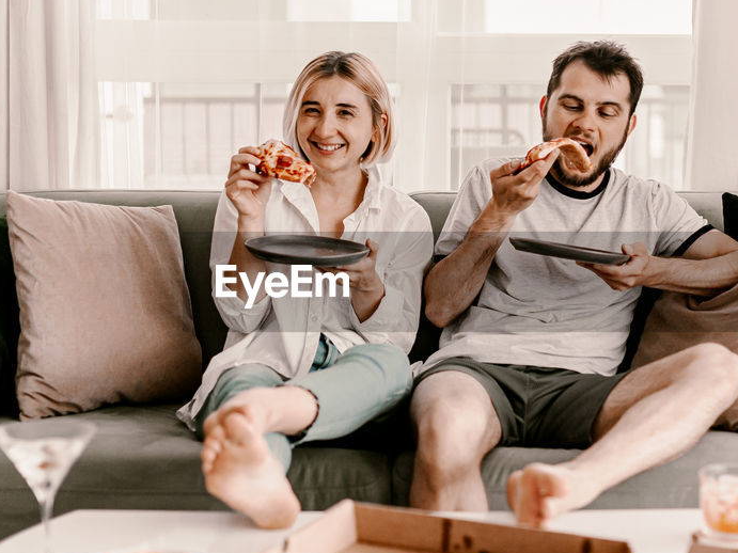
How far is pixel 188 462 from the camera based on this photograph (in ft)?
6.12

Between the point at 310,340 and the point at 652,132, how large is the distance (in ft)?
4.56

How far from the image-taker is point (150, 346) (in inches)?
86.4

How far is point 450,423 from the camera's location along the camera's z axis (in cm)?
176

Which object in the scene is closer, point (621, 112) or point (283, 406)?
point (283, 406)

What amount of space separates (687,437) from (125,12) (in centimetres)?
195

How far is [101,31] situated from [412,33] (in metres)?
0.86

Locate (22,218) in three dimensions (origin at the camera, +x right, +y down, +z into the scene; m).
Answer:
(-0.73, -0.12, 2.19)

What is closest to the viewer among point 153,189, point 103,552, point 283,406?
point 103,552

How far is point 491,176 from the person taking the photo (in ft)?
6.87

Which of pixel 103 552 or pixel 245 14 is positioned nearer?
pixel 103 552

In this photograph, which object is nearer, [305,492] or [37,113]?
[305,492]

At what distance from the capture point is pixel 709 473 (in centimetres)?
127

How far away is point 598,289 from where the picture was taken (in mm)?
2220

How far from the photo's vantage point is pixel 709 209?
2.42 metres

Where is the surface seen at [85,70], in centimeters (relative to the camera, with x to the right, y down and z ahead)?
(-77, -56, 281)

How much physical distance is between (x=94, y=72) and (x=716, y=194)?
167cm

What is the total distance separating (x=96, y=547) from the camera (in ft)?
4.15

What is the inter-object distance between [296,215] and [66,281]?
0.50 metres

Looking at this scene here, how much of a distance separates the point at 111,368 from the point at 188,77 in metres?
1.07

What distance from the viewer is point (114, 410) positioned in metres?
2.15

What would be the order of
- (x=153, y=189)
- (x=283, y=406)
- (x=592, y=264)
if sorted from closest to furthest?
(x=283, y=406), (x=592, y=264), (x=153, y=189)

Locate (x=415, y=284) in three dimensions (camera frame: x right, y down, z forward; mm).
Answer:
(100, 17, 2190)
